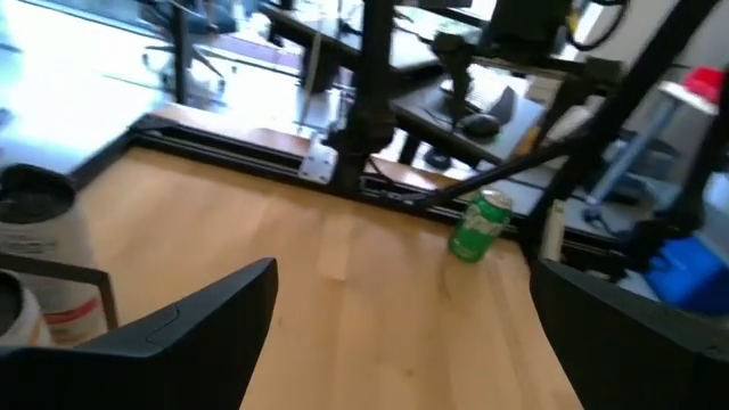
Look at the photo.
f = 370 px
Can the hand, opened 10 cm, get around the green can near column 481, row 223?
Yes.
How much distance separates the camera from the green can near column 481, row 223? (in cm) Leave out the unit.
56.4
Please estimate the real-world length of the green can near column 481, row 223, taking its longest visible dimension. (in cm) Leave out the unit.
12.8
